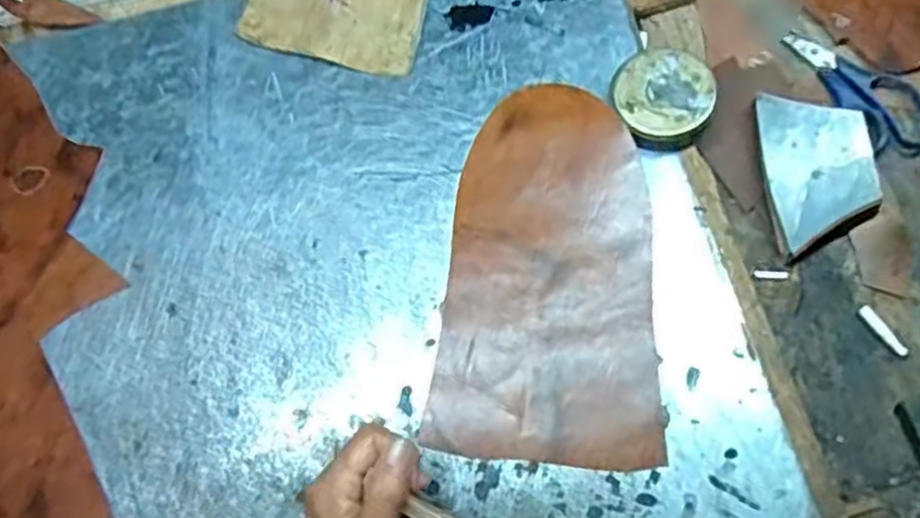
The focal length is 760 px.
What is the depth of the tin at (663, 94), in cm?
57.7
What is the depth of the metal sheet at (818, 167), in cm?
56.2
